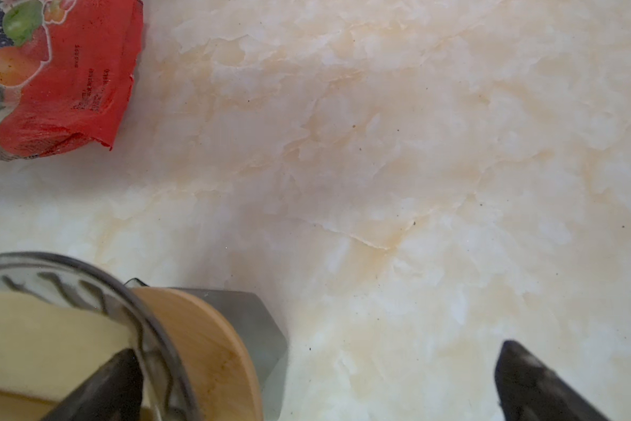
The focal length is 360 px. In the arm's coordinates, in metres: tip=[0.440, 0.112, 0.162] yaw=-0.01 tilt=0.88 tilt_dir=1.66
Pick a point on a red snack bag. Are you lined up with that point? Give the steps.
Red snack bag: pixel (17, 73)
Going straight down, the gripper lands at: (339, 339)
Gap right in the picture ≈ -0.234 m
Gap up in the picture ≈ 0.171 m
Picture right, in the arm's axes = (cos(yaw), sin(yaw)) = (cos(-0.01), sin(-0.01)) = (1.000, -0.010)
Picture up, in the arm's axes = (-sin(yaw), cos(yaw)) = (0.010, 1.000)
Move = gap right × picture right + gap up × picture up = -0.234 × (1.000, -0.010) + 0.171 × (0.010, 1.000) = (-0.232, 0.173) m
Target = tip + move = (0.440, 0.112) + (-0.232, 0.173) = (0.208, 0.285) m
Length of the move = √((-0.232)² + 0.173²) = 0.289 m
Lined up (within 0.02 m)? 0.289 ≥ 0.02, so no
